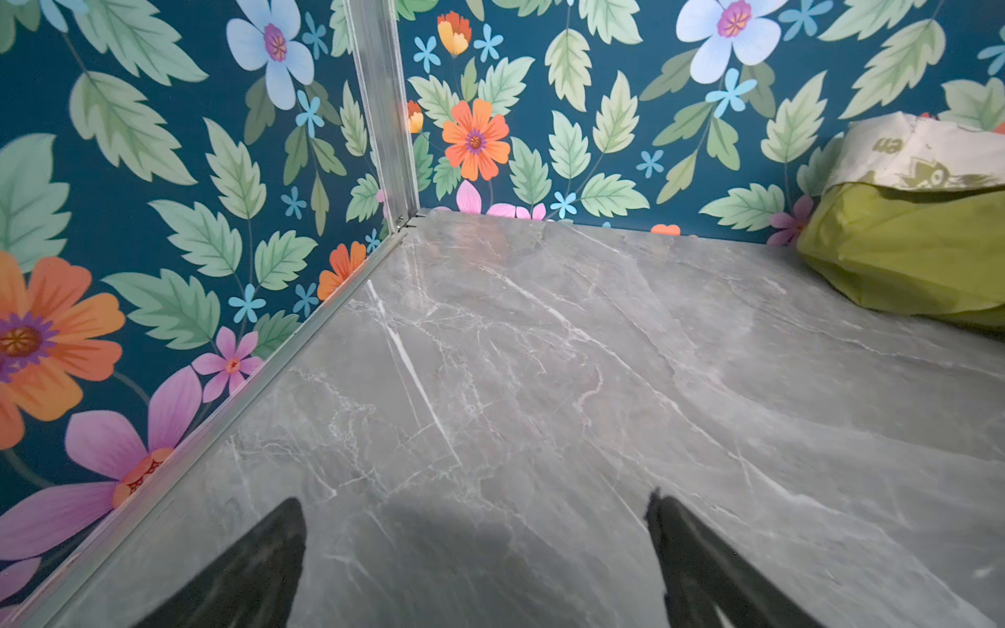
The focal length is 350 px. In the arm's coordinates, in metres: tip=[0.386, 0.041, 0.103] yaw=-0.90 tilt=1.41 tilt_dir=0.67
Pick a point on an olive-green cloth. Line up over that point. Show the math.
Olive-green cloth: at (867, 245)
Where the gripper would land: below the picture
Offset right in the picture ≈ 0.296 m
Offset up in the picture ≈ 0.196 m
Picture right, in the arm's axes = (cos(yaw), sin(yaw)) = (cos(-0.90), sin(-0.90)) = (0.622, -0.783)
Picture up, in the arm's axes = (-sin(yaw), cos(yaw)) = (0.783, 0.622)
Move = offset right · picture right + offset up · picture up = 0.296 · (0.622, -0.783) + 0.196 · (0.783, 0.622) = (0.338, -0.110) m
Target = tip + move = (0.386, 0.041) + (0.338, -0.110) = (0.724, -0.069) m
Length of the move = √(0.338² + (-0.110)²) = 0.355 m
Lined up before the move (within 0.02 m)? 0.355 ≥ 0.02, so no
